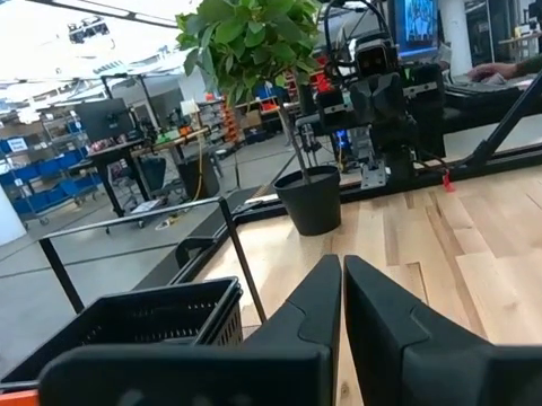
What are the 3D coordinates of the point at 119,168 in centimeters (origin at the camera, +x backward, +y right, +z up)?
(-421.5, -166.1, 37.9)

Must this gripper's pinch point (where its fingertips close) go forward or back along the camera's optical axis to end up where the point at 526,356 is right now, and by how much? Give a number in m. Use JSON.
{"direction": "back", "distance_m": 0.075}

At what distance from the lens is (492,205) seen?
479 mm

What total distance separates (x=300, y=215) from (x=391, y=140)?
0.238 m

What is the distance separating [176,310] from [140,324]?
45 mm

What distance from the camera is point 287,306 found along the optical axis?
0.236 ft

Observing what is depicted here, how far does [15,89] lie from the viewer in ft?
14.609

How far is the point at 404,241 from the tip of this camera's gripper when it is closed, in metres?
0.395

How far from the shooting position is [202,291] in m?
0.335

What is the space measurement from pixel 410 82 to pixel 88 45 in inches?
196.11

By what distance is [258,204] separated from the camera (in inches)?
29.75

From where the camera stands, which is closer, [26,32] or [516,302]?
[516,302]

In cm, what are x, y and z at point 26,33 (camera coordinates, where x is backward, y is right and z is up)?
(-436.2, -271.0, 189.7)

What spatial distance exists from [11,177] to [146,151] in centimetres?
158.4

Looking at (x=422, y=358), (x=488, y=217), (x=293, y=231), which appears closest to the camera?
(x=422, y=358)

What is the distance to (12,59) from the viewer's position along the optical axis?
4.370 metres

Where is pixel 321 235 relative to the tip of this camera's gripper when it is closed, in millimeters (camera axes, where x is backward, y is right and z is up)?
(-467, 59, -31)

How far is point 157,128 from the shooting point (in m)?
4.394

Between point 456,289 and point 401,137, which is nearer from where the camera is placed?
point 456,289

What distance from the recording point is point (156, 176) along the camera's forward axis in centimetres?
418.5

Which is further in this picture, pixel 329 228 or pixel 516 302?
pixel 329 228

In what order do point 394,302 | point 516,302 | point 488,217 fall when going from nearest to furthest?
point 394,302 → point 516,302 → point 488,217

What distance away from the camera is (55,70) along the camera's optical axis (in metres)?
4.536

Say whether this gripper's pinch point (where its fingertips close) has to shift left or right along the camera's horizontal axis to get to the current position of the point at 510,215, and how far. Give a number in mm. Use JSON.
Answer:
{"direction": "right", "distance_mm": 289}

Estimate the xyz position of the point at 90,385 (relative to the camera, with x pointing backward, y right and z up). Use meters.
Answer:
(-0.037, -0.018, -0.018)

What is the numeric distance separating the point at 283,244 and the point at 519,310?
34.3cm

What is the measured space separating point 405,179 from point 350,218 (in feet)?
0.440
